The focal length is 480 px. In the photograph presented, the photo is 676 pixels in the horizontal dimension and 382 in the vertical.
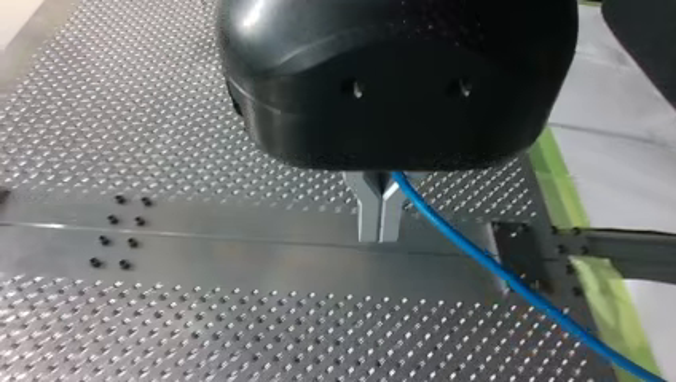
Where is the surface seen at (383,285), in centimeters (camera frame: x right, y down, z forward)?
(4.4, 8.8, 53.3)

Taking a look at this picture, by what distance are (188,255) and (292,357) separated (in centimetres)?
16.4

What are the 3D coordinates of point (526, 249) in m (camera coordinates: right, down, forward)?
(0.220, 0.052, 0.582)

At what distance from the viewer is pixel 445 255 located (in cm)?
56.9

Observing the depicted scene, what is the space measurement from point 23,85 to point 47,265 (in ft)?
1.085

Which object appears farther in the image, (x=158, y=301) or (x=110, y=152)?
(x=110, y=152)

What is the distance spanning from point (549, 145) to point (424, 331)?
380mm

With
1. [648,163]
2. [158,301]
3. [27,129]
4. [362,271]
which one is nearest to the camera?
[158,301]

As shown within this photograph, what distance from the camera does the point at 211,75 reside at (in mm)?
747

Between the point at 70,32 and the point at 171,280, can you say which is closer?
the point at 171,280

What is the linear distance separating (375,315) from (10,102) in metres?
0.573

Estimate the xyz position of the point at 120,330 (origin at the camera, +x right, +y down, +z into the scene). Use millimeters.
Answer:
(-215, 120, 470)

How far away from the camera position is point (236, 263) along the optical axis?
1.745ft

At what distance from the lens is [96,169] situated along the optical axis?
1.968 feet

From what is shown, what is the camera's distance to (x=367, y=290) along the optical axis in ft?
1.728

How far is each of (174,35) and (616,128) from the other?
73.2 cm

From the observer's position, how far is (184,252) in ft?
1.756

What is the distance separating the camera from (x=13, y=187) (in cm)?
56.9

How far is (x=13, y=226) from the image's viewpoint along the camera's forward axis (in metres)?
0.534

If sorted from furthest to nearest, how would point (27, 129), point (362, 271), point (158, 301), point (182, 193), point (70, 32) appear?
point (70, 32), point (27, 129), point (182, 193), point (362, 271), point (158, 301)

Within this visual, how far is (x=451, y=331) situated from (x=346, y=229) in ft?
0.544

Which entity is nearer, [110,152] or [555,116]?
[110,152]

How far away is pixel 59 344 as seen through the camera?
45.5cm
